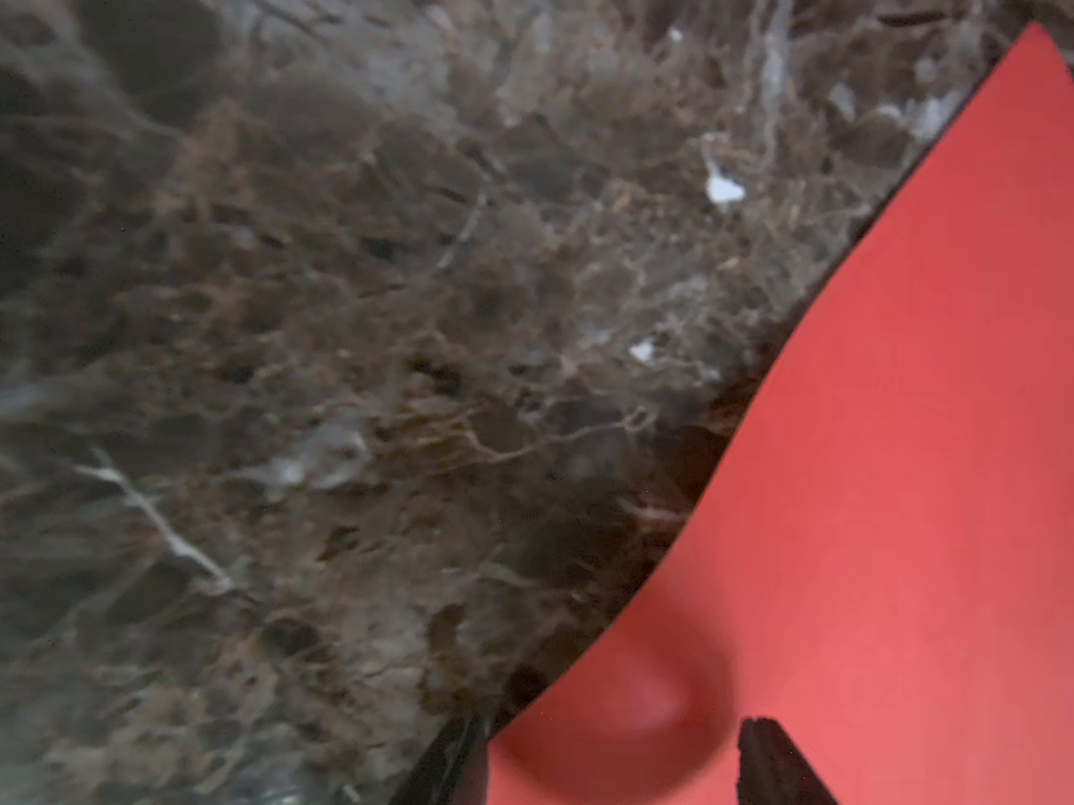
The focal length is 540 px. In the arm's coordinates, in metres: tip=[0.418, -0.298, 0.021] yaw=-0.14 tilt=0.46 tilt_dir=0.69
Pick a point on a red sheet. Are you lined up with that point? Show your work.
Red sheet: pixel (933, 582)
Going straight down, the gripper lands at: (600, 721)
Error right in the image ≈ 0.080 m
Error up in the image ≈ 0.016 m
Image right, in the arm's axes = (cos(yaw), sin(yaw)) = (cos(-0.14), sin(-0.14)) = (0.990, -0.140)
Image up, in the arm's axes = (-sin(yaw), cos(yaw)) = (0.140, 0.990)
Move = error right × image right + error up × image up = 0.080 × (0.990, -0.140) + 0.016 × (0.140, 0.990) = (0.081, 0.005) m
New position = tip + move = (0.418, -0.298) + (0.081, 0.005) = (0.499, -0.293) m
Distance to move = √(0.081² + 0.005²) = 0.081 m
Lined up (within 0.02 m)? 0.081 ≥ 0.02, so no
